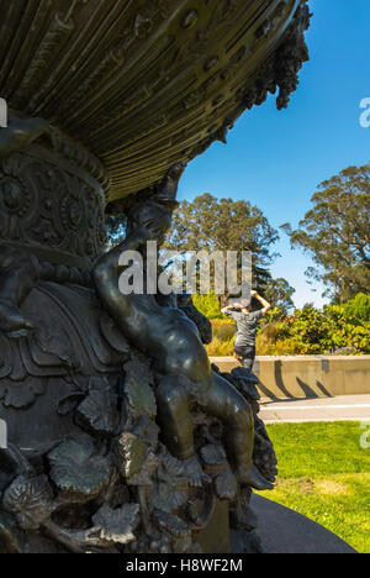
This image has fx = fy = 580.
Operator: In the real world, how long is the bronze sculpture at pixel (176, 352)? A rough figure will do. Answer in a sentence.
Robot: The object referred to as the bronze sculpture at pixel (176, 352) is roughly 3 ft long.
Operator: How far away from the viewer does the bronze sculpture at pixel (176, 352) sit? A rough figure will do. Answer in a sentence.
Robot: From the look of it, the bronze sculpture at pixel (176, 352) is 6 ft from the camera.
